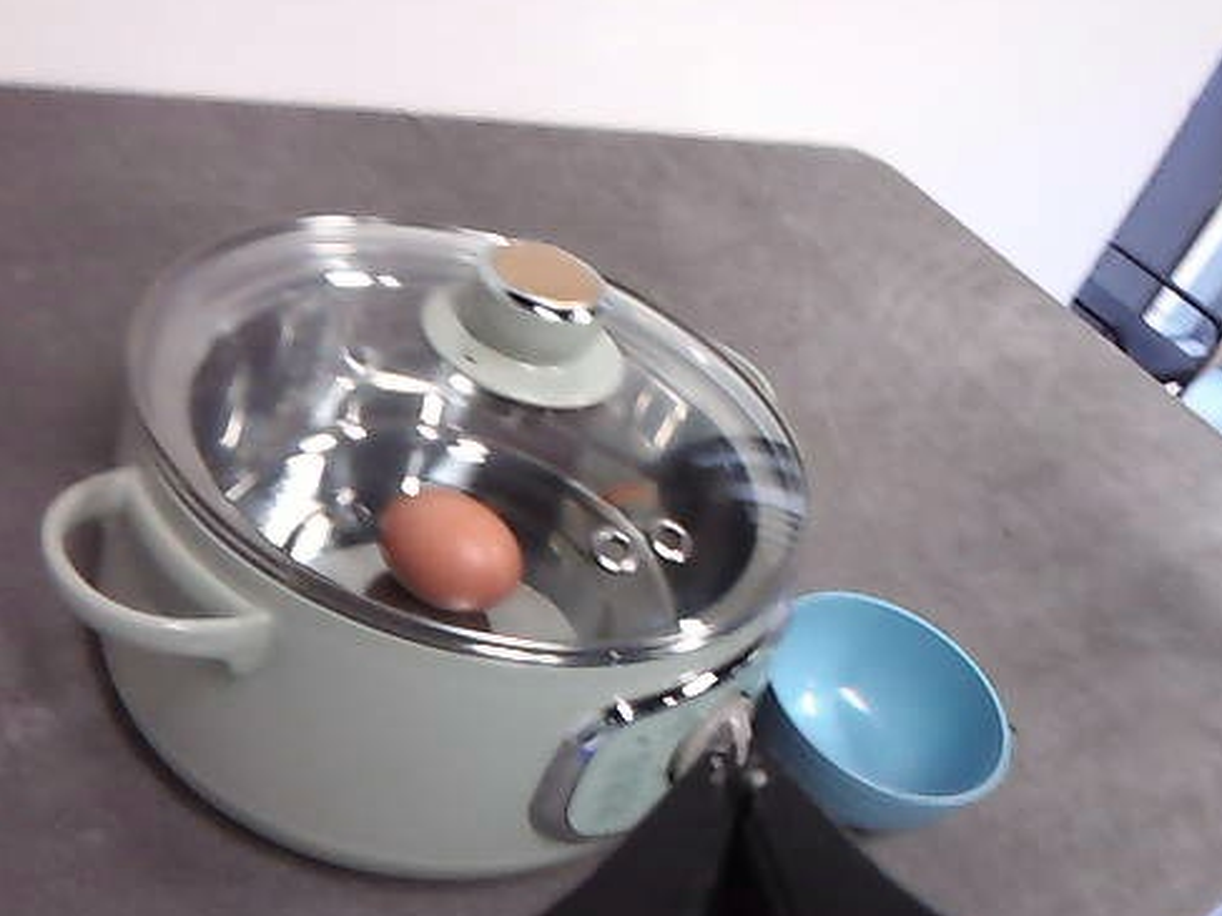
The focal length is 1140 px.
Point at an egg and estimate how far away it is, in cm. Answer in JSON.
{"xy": [452, 548], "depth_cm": 42.8}
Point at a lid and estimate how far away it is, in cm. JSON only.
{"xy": [334, 365], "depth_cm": 44.8}
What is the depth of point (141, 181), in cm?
68.5
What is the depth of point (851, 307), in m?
0.917
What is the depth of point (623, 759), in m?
0.365
